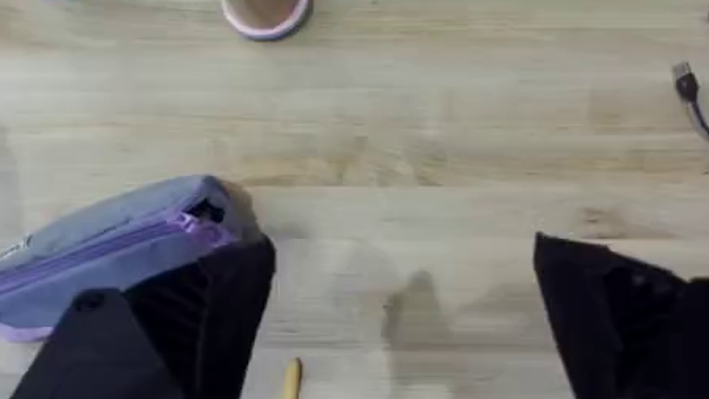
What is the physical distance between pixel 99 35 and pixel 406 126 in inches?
12.16

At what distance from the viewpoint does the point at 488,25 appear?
516 millimetres

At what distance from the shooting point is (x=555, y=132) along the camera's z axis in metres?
0.485

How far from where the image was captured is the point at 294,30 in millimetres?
542

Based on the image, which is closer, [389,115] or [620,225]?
[620,225]

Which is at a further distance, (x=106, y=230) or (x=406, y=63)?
(x=406, y=63)

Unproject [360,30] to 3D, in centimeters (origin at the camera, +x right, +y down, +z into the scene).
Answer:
(0.6, -15.6, 53.3)

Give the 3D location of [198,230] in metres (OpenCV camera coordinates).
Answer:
(-0.109, 0.022, 0.417)

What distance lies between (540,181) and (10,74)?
50.3 centimetres

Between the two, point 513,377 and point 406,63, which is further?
point 406,63

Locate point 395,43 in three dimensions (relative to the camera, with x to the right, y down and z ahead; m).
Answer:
(0.038, -0.143, 0.526)

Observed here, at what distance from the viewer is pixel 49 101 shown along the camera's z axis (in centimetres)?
56.1

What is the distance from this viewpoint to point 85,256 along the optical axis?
0.417 m

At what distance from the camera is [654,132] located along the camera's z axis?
0.472 meters

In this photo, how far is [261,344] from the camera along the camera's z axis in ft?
1.576

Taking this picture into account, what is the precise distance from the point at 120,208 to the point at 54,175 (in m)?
0.149

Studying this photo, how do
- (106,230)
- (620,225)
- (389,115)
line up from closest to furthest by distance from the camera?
(106,230) < (620,225) < (389,115)

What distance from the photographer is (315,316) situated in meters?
0.479

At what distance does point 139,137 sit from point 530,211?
355mm

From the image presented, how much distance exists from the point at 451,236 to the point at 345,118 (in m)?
0.142

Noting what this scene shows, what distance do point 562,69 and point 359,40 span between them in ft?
0.606

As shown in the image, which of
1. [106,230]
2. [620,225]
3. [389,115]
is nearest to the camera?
[106,230]

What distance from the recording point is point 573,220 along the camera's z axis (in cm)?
46.5
